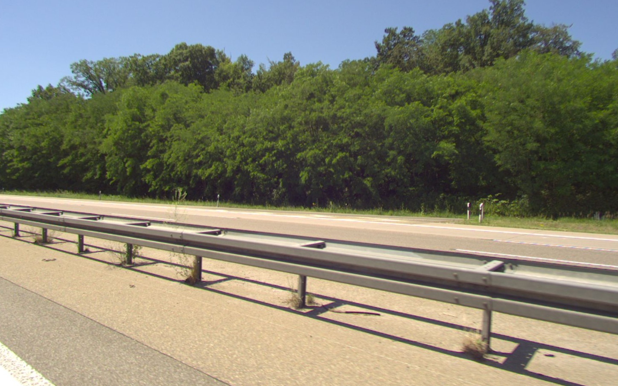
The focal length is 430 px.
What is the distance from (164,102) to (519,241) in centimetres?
5102

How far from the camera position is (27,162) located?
70684 mm

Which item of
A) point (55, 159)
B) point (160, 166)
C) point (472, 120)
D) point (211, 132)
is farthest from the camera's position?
point (55, 159)

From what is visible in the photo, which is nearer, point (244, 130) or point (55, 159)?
point (244, 130)

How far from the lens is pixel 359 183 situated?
44.6 m

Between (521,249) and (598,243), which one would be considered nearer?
(521,249)

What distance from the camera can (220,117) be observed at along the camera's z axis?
1803 inches

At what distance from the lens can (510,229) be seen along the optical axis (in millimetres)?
19248

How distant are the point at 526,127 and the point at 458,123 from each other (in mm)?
5022

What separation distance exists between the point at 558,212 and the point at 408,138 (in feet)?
42.5

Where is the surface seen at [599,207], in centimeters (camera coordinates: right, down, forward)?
(2276, 111, 3484)

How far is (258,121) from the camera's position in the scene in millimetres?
40307

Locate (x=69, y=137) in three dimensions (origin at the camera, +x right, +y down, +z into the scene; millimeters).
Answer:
(-34660, -7862, 59669)

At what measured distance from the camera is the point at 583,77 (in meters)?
35.6

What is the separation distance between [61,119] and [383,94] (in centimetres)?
5126

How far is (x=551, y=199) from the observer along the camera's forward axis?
35792mm

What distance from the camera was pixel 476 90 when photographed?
40.7 m

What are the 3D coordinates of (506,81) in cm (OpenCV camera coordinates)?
(1581, -872, 3476)

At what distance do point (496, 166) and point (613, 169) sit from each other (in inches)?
307

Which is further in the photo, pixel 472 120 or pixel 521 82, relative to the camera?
pixel 472 120

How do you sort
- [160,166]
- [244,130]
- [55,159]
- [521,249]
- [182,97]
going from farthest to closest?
[55,159]
[182,97]
[160,166]
[244,130]
[521,249]

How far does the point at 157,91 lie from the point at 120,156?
11202mm

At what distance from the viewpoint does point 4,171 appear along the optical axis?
76526 millimetres
